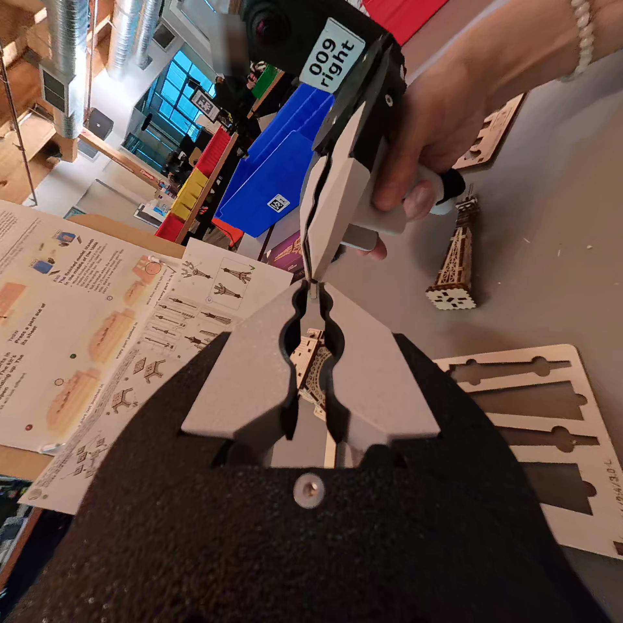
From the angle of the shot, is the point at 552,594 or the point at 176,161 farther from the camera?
the point at 176,161

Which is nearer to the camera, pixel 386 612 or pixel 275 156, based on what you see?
pixel 386 612

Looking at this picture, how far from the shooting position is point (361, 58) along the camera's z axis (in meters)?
0.177

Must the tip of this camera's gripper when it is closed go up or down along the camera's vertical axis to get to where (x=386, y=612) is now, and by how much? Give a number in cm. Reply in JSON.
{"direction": "down", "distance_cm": 5.7}

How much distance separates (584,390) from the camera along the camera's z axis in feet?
0.426

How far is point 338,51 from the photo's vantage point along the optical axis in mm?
175

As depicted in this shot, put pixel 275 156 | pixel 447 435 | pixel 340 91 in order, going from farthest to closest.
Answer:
pixel 275 156, pixel 340 91, pixel 447 435

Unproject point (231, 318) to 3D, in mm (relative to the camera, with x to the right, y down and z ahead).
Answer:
(-115, 10, 375)

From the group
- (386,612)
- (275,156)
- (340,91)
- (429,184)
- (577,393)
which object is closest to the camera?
(386,612)

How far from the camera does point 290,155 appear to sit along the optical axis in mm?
424

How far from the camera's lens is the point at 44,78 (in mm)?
3700

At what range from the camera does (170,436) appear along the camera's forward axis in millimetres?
63

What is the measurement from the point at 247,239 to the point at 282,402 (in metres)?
0.665

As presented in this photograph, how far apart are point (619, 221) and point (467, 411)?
0.582 ft

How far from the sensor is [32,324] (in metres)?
0.337

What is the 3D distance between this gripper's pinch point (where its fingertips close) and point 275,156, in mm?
371

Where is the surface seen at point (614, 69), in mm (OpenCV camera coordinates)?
(221, -177, 191)

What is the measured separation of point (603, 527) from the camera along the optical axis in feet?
0.357

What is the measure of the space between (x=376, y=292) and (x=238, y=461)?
0.229 metres

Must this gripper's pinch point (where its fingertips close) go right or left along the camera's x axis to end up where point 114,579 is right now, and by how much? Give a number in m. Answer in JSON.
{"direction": "left", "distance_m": 0.030}

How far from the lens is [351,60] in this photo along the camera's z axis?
0.592 ft

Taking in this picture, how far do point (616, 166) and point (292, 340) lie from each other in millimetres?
231

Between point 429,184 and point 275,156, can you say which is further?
point 275,156

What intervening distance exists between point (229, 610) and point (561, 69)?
0.311 metres

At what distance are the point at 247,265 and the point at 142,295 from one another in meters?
0.160

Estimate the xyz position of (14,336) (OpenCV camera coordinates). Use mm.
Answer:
(-373, 32, 328)

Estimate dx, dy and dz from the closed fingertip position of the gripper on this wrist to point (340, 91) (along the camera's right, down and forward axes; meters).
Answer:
(0.022, -0.153, 0.047)
